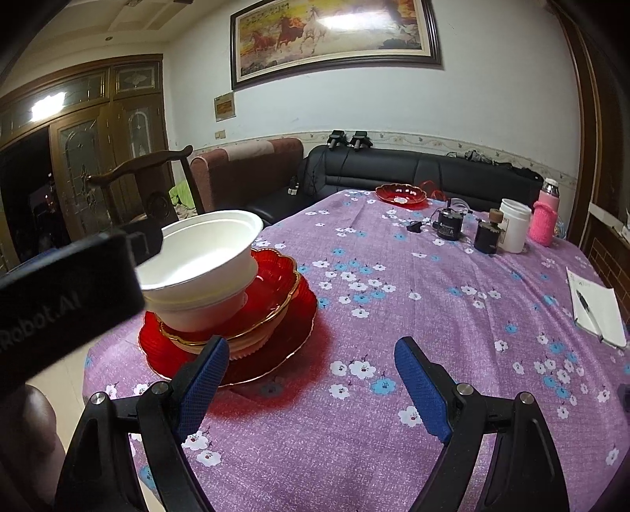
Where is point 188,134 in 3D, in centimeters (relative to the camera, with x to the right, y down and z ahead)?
(-155.1, -174.4, 242.3)

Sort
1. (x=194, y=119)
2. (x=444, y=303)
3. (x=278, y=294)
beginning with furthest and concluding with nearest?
(x=194, y=119) → (x=444, y=303) → (x=278, y=294)

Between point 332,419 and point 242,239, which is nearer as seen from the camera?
point 332,419

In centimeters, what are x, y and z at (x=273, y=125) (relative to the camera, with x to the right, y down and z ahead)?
(-34.8, -134.9, 191.1)

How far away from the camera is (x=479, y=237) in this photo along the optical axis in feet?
1.38

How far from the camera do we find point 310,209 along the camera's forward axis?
0.64m

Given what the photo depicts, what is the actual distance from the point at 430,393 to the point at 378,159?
1663 mm

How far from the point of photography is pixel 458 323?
10.54 inches

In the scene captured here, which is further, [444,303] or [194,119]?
[194,119]

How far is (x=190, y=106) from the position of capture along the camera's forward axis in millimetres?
2175

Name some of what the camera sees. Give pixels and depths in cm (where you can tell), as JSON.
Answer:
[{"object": "small red dish", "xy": [401, 196], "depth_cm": 72.3}, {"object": "pink bottle", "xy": [545, 217]}, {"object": "white cup", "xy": [514, 230], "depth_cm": 38.9}, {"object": "purple flowered cloth", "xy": [433, 299], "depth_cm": 31.3}]

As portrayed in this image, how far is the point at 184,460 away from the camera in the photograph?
0.144 ft

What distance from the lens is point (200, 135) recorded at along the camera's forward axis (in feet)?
7.72

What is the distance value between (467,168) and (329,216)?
1266mm

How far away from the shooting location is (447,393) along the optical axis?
0.225 ft

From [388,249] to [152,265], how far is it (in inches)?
14.99

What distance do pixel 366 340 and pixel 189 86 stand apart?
3.32m

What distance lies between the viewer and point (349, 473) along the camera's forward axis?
13.8 cm
